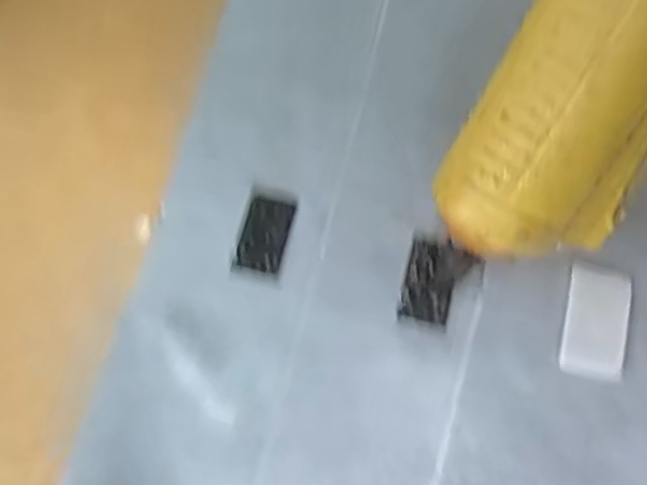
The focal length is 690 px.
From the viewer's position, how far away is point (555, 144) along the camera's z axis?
6.59 inches

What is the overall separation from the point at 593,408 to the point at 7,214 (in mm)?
195

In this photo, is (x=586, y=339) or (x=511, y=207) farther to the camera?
(x=586, y=339)

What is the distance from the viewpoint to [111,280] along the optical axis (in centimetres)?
22.3

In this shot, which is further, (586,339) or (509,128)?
(586,339)

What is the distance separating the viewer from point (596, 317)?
0.21 metres

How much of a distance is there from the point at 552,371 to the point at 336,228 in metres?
0.08

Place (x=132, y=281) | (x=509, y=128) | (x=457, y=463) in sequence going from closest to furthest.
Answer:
(x=509, y=128)
(x=457, y=463)
(x=132, y=281)

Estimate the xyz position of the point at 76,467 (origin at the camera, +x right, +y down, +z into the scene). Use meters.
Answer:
(-0.071, 0.065, 0.203)

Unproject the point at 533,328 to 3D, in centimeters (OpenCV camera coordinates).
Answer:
(6.5, 2.7, 21.0)

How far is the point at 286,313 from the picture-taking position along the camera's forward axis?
21.9cm

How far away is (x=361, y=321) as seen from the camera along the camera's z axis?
217 millimetres

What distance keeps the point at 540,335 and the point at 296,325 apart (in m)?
0.08

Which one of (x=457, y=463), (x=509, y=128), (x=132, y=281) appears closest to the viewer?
(x=509, y=128)

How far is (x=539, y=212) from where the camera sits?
17.7cm

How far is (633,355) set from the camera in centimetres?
20.8

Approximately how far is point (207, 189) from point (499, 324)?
10.5cm

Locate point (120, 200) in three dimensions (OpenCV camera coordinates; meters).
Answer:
(-0.066, -0.014, 0.231)

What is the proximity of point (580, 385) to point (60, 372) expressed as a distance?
0.517 ft

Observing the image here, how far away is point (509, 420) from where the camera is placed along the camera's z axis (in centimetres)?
20.4

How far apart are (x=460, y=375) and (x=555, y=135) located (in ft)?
0.26

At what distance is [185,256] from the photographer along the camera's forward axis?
0.739ft

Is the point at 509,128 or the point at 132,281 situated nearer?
the point at 509,128
